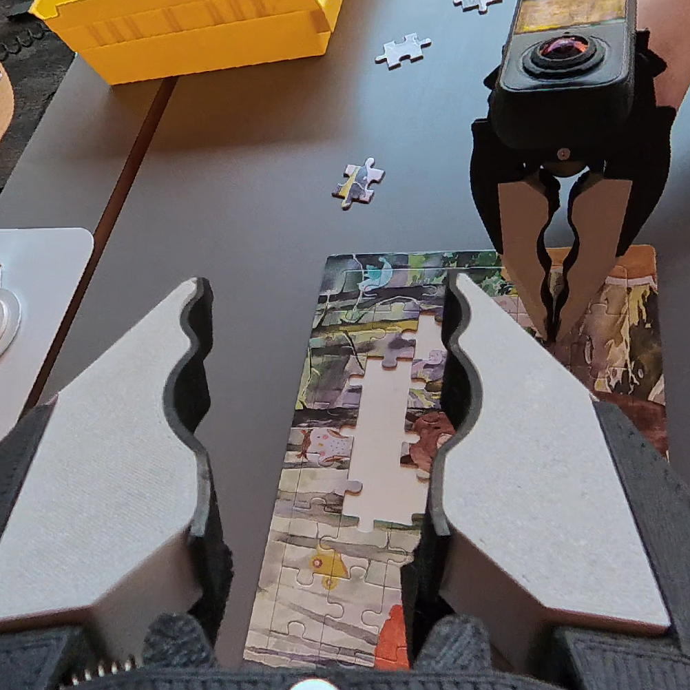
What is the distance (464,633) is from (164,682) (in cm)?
3.1

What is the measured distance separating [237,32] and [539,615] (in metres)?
0.563

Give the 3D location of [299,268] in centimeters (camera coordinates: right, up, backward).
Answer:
(-3.6, 5.8, -42.0)

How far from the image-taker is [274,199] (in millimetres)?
459

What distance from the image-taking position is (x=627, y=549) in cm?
7.1

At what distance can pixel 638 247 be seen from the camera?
1.140 ft

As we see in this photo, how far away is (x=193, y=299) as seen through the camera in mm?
120

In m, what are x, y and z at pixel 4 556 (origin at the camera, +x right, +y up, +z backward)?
(-0.042, -0.026, -0.068)

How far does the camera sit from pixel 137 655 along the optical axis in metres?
0.069

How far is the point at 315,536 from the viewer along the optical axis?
0.331 meters

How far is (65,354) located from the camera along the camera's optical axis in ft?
1.493

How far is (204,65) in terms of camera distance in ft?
1.823

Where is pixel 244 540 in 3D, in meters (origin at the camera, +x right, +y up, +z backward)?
(-0.063, -0.120, -0.343)

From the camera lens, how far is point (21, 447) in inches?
3.25
